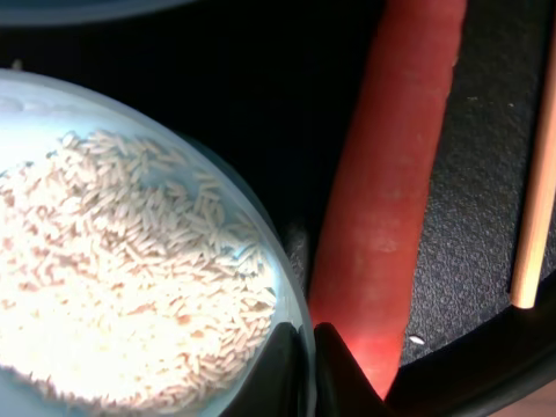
Query: The bowl at (6, 110) closer than 40 millimetres to the fingertips? (Y/N)
Result: N
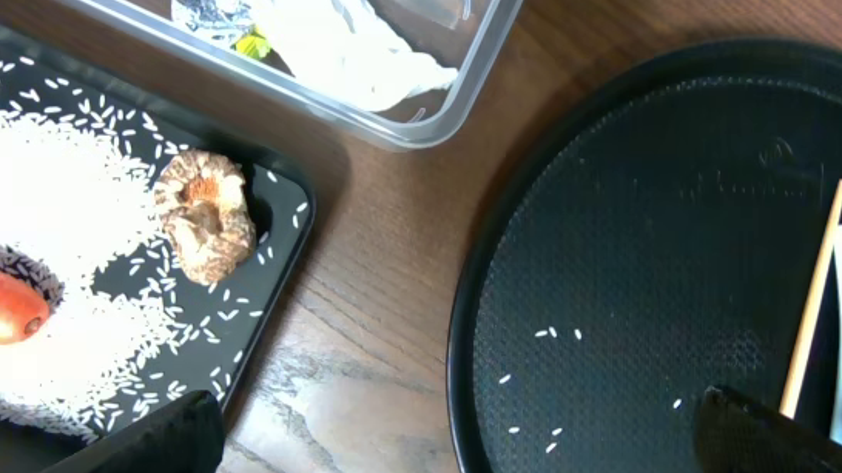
Query: The white tissue closer than 420 millimetres to the fingertips? (Y/N)
Result: Y
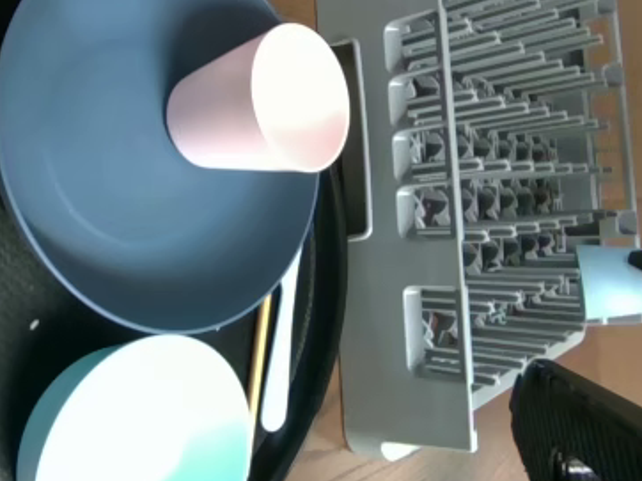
Query: The light-blue cup closer than 200 millimetres to the fingertips? (Y/N)
Result: N
